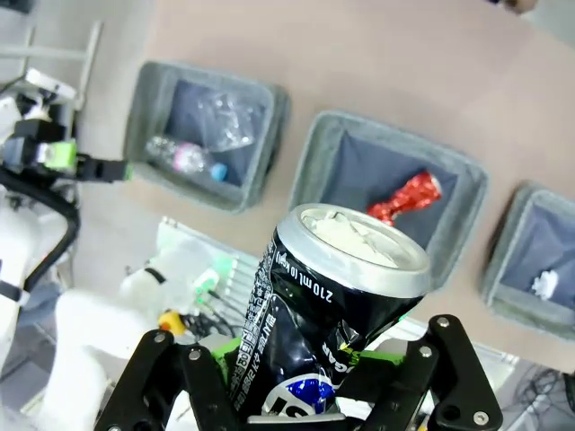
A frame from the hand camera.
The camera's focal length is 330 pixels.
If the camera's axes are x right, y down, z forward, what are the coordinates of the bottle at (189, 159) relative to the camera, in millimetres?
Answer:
(-180, -118, 582)
